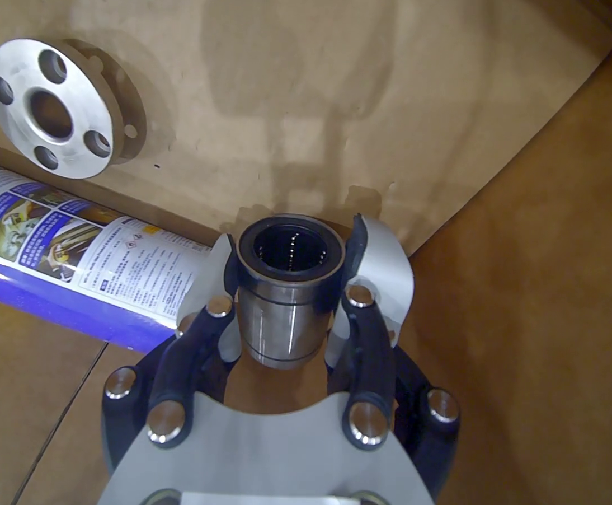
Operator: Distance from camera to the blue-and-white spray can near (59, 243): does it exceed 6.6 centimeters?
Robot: Yep
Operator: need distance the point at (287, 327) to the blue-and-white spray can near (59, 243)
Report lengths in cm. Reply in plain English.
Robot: Looks like 10.8 centimeters.
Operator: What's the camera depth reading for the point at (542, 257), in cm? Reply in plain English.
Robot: The depth is 8.8 centimeters.
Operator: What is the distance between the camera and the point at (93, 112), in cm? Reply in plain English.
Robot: Depth: 9.0 centimeters.
